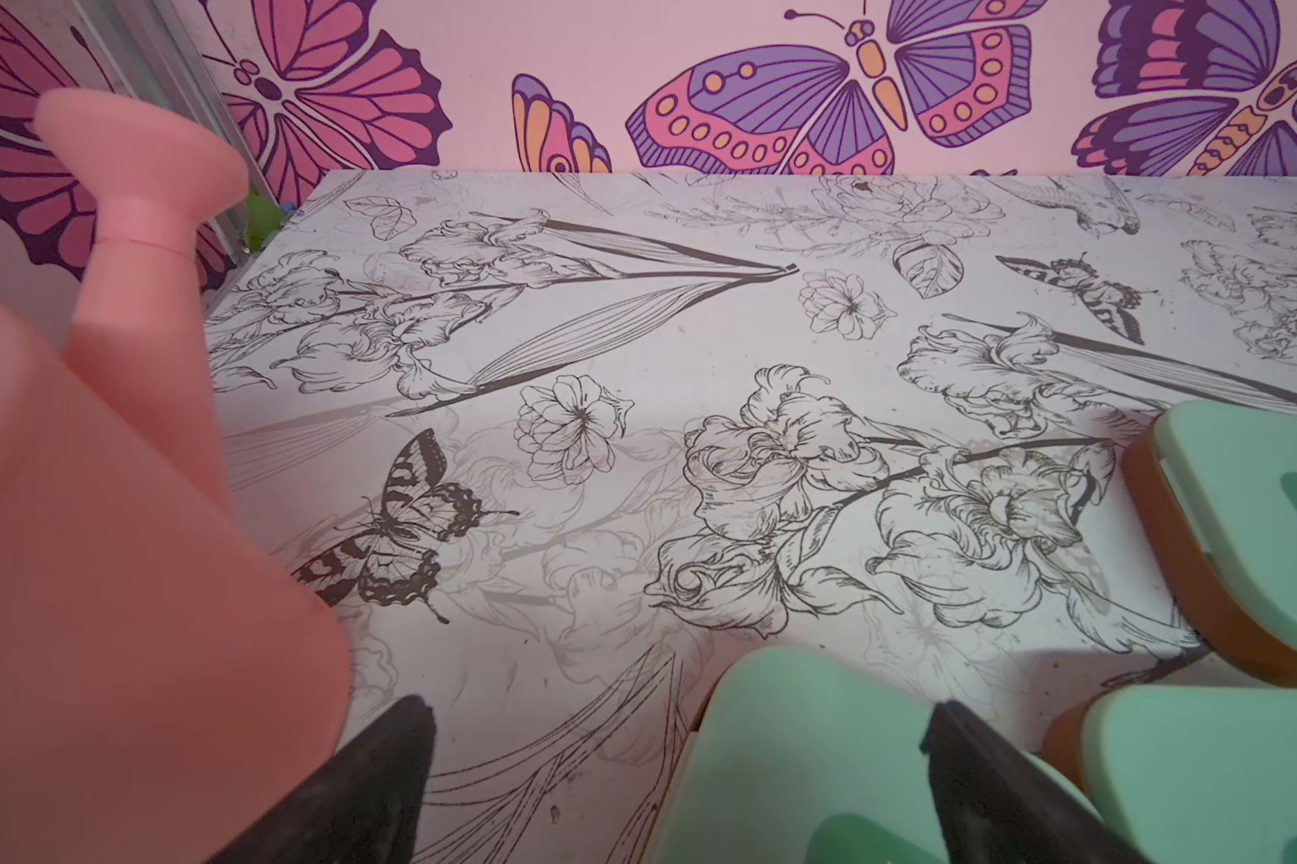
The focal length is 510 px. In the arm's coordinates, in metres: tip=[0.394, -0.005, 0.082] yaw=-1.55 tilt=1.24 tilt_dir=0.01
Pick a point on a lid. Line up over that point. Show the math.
Lid: pixel (1265, 790)
Where the gripper would land: (676, 788)
Gap right in the picture ~ 0.156 m
Gap up in the picture ~ 0.001 m
Picture right, in the arm's axes = (cos(yaw), sin(yaw)) = (cos(-1.55), sin(-1.55)) = (0.021, -1.000)
Picture up, in the arm's axes = (-sin(yaw), cos(yaw)) = (1.000, 0.021)
Move = gap right * picture right + gap up * picture up = 0.156 * (0.021, -1.000) + 0.001 * (1.000, 0.021) = (0.004, -0.156) m
Goal = tip + move = (0.394, -0.005) + (0.004, -0.156) = (0.398, -0.161) m
Distance to move = sqrt(0.004**2 + (-0.156)**2) = 0.156 m
Already lined up (within 0.02 m)? 0.156 >= 0.02, so no
